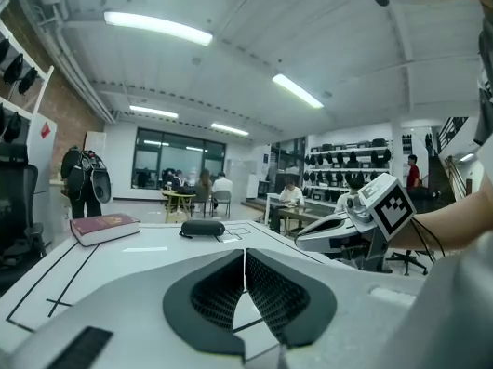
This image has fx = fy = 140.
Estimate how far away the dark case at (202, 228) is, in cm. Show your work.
Real size ≈ 16.9 cm
Edges: (180, 228), (224, 228)
Apparent size = 224 - 180 = 44 px
Distance from the camera = focal length × real size / apparent size = 140 × 16.9 / 44 = 53.8 cm
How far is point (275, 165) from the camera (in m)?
5.40
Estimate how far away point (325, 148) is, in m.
3.17
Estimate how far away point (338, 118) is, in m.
3.27
